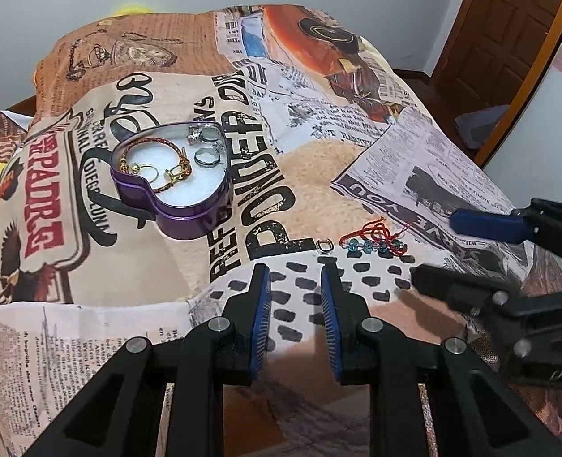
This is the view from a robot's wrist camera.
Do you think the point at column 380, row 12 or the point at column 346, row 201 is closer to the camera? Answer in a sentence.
Depth-wise, of the point at column 380, row 12 and the point at column 346, row 201, the nearer is the point at column 346, row 201.
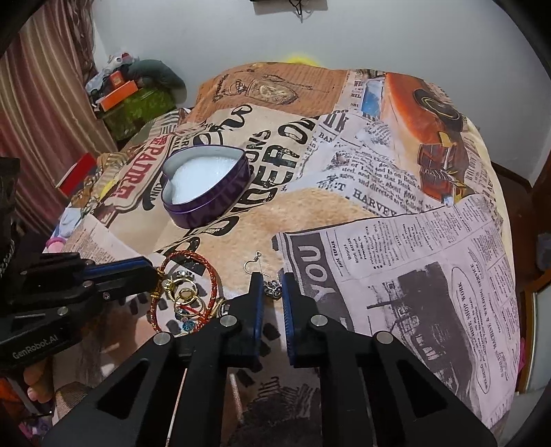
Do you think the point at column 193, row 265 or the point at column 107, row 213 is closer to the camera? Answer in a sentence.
Depth-wise, of the point at column 193, row 265 and the point at column 107, row 213, the nearer is the point at column 193, row 265.
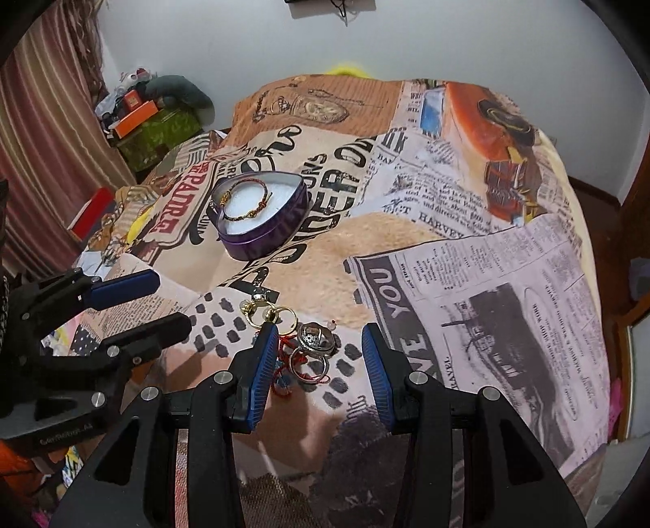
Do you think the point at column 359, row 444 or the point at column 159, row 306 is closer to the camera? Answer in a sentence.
Depth-wise, of the point at column 359, row 444 and the point at column 159, row 306, the nearer is the point at column 359, row 444.
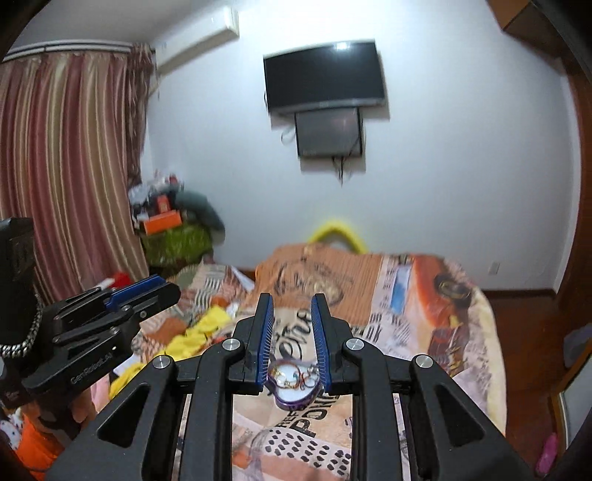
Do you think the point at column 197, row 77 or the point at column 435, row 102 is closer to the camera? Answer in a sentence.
Depth-wise, of the point at column 197, row 77 and the point at column 435, row 102, the nearer is the point at column 435, row 102.
